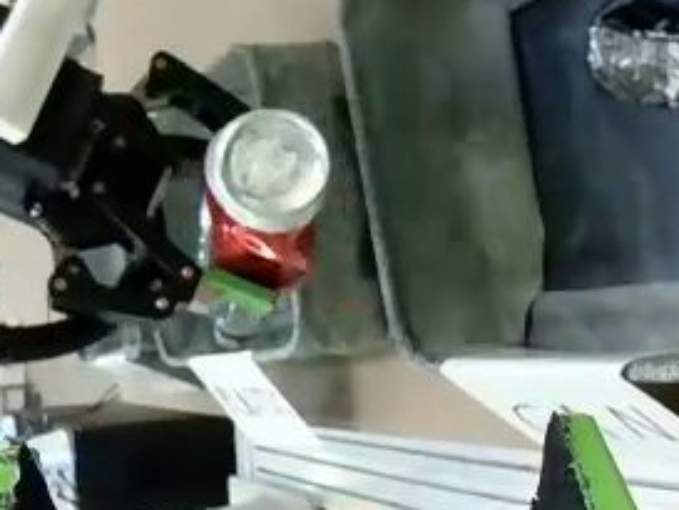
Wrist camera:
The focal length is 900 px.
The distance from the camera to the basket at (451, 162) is fifty-two centimetres.
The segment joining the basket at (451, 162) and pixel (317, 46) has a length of seventeen centimetres.
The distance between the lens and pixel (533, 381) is forty centimetres.
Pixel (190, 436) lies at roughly two hundred twelve centimetres from the camera.
